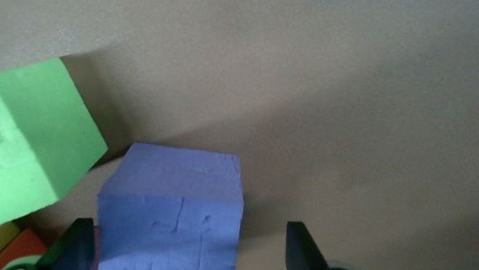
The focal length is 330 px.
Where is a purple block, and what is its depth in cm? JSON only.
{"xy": [171, 238], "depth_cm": 13.9}
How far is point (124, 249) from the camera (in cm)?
14.1
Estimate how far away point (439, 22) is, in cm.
16.6
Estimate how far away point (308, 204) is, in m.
0.196
